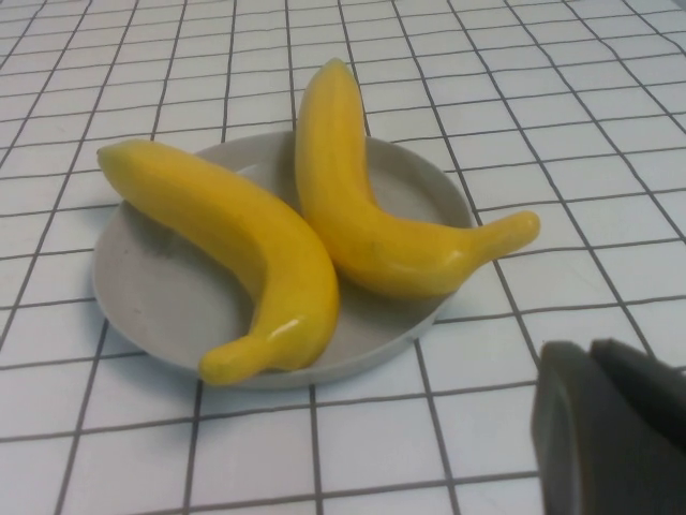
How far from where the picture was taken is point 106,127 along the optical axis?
0.465 metres

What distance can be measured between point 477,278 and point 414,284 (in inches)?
2.15

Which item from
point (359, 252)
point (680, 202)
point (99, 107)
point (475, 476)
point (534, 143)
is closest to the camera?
point (475, 476)

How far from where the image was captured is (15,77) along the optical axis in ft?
1.754

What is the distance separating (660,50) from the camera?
1.619ft

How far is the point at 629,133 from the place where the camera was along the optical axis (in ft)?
1.357

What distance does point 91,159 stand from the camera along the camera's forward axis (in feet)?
1.422

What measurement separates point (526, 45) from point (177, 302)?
352 mm

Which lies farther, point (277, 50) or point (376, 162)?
point (277, 50)

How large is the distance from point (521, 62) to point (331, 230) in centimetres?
27.3

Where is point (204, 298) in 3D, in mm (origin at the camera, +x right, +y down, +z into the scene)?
(-69, 14, 326)

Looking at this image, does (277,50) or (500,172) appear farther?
(277,50)

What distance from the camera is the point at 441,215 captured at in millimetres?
355

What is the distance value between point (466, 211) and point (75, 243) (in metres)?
0.218

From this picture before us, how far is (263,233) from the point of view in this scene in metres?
0.297

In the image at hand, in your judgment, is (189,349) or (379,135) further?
(379,135)

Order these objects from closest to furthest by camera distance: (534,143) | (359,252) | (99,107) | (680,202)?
(359,252)
(680,202)
(534,143)
(99,107)

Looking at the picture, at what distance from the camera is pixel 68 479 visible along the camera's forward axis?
0.259 metres

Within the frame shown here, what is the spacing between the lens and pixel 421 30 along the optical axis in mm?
549

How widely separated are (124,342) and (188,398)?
0.163 ft

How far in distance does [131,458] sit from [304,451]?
7.0 centimetres

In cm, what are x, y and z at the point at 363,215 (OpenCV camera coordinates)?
(1.1, -2.6, 30.1)

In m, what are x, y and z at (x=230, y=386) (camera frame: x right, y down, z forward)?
(-0.048, 0.051, 0.286)
